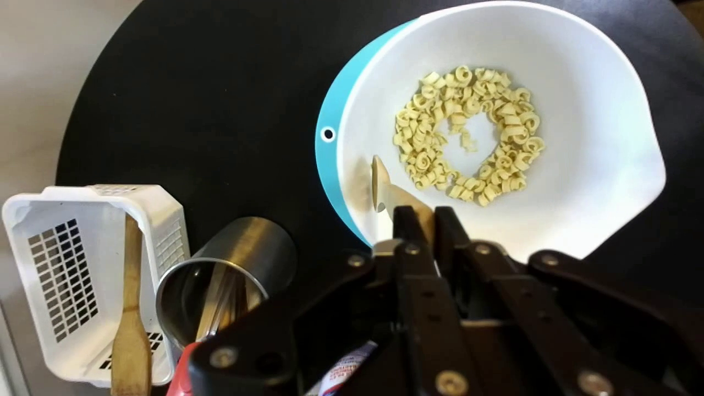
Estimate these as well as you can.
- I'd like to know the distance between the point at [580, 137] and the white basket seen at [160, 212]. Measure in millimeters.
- They're about 529 millimeters apart.
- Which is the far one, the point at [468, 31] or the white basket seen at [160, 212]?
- It would be the white basket seen at [160, 212].
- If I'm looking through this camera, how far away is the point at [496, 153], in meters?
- Somewhere near 0.522 meters.
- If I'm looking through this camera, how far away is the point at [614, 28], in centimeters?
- I'd say 48.9 centimeters.
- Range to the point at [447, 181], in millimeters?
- Estimated at 537 millimeters.
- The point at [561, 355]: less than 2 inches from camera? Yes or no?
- no
